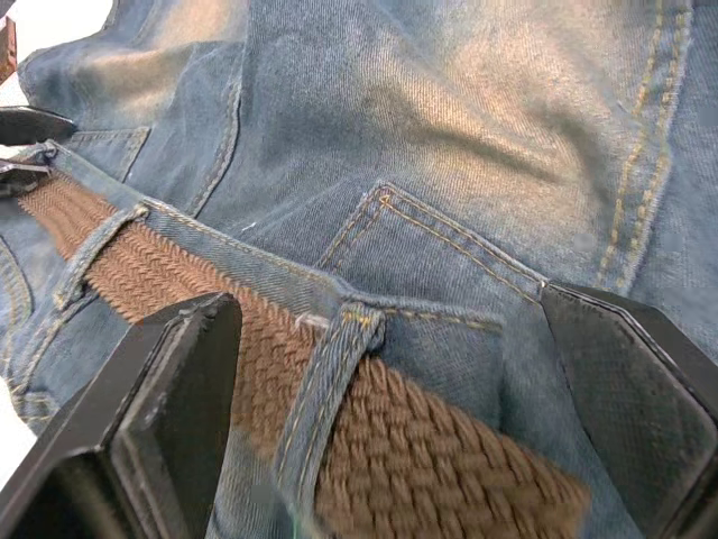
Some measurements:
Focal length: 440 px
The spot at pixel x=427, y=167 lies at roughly 13.7 cm from the camera.
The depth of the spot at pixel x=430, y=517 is 7.2 cm.
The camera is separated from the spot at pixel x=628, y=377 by 7.0 cm.
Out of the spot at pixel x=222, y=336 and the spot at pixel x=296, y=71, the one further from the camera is the spot at pixel x=296, y=71.
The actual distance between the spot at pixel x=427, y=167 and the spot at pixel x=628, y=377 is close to 8.5 cm.
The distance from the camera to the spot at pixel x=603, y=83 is 12.2 cm.
